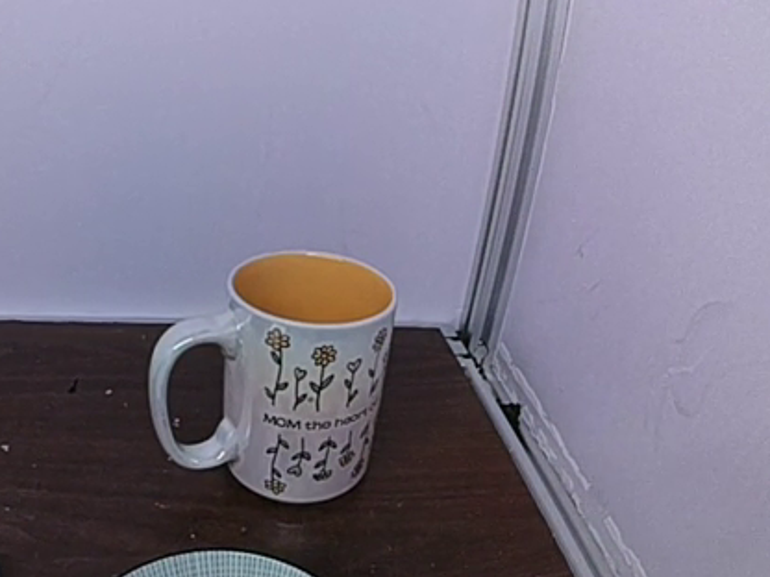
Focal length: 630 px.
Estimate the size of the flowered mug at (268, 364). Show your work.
Physical size ≈ 13.1 cm
Endpoints: (244, 484), (292, 252)
Size in pixels = √((292 − 244)² + (484 − 252)²) = 237 px
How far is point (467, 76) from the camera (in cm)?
46.9
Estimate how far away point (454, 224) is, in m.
0.531
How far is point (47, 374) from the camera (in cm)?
43.1
